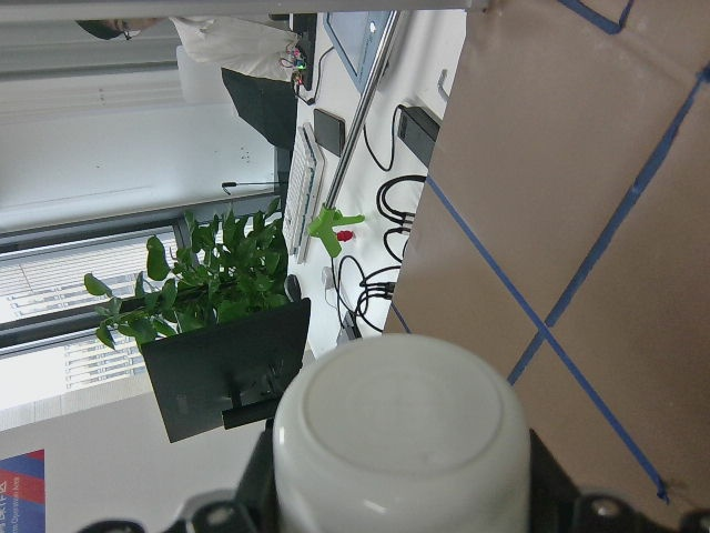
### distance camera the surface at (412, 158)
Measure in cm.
I'd say 80.1 centimetres.

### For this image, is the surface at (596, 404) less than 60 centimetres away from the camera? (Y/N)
Y

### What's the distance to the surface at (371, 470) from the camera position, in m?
Roughly 0.106 metres.

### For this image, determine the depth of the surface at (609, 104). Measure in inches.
The surface at (609, 104) sits about 14.7 inches away.

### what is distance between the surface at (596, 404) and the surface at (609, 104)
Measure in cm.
Somewhere around 25.0 centimetres.

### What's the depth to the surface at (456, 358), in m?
Depth: 0.135 metres.

